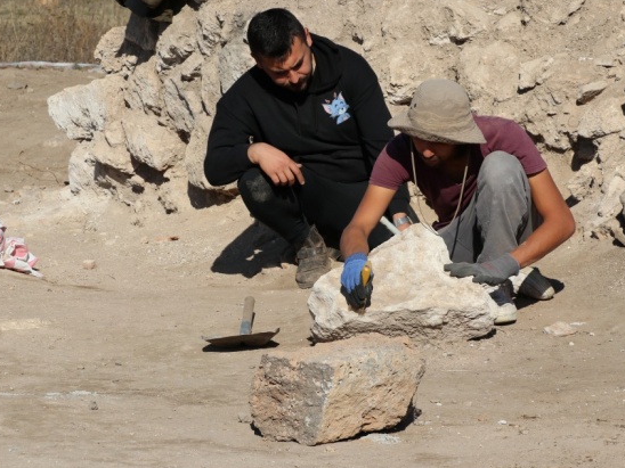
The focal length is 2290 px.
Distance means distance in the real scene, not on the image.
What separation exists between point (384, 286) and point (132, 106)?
282 inches

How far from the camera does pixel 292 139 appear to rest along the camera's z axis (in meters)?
11.8

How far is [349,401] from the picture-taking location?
274 inches

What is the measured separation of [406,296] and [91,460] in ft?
8.89

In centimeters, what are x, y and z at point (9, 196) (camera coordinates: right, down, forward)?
(-236, -29, 1791)

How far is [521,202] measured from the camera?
366 inches

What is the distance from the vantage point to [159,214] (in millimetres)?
15194

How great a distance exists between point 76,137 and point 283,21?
646cm

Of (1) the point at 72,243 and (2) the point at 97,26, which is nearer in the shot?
(1) the point at 72,243

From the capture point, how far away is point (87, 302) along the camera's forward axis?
1136cm

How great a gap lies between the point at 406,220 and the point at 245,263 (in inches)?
103

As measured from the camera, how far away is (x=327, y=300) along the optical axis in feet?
29.9

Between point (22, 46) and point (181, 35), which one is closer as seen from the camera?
point (181, 35)

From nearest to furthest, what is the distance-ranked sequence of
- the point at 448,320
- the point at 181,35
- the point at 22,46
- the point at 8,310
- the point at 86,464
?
1. the point at 86,464
2. the point at 448,320
3. the point at 8,310
4. the point at 181,35
5. the point at 22,46

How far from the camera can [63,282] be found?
42.5 feet

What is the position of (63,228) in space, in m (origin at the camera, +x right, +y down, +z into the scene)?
(-1.72, -0.04, 15.88)

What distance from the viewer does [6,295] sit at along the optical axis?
38.0ft

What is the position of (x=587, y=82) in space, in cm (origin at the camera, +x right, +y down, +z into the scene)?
(148, -81, 1228)

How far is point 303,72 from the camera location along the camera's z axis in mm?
11094

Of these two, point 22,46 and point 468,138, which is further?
point 22,46

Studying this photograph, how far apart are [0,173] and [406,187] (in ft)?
27.0

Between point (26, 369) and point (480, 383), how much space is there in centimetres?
191

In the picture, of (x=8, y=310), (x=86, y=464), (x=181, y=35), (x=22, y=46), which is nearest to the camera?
(x=86, y=464)
